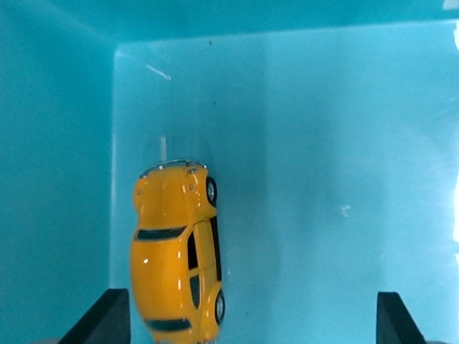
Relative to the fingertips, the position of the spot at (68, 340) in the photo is lower.
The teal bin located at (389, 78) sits 5.6 in from the gripper's fingertips.
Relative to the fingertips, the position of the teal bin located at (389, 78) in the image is higher.
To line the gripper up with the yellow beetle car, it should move 1.7 in left and 0.1 in up.
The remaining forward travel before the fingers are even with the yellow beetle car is 2.0 in.
